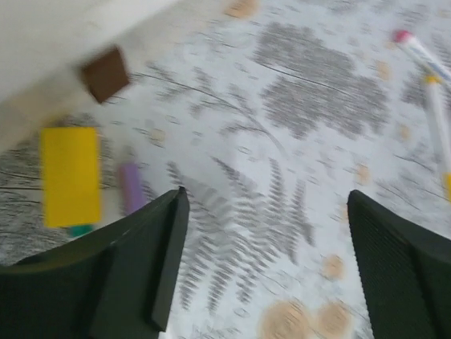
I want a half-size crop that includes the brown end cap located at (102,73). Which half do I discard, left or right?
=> right
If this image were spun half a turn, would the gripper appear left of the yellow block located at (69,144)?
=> yes
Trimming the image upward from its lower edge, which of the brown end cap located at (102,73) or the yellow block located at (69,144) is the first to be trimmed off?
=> the yellow block
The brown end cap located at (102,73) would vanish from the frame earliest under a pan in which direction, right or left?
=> right
